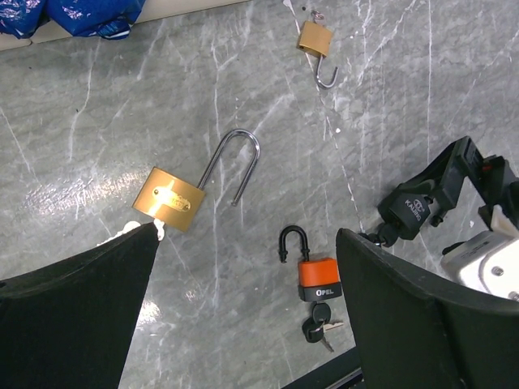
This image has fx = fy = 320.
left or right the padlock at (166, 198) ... Left.
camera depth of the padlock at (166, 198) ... 30.6 cm.
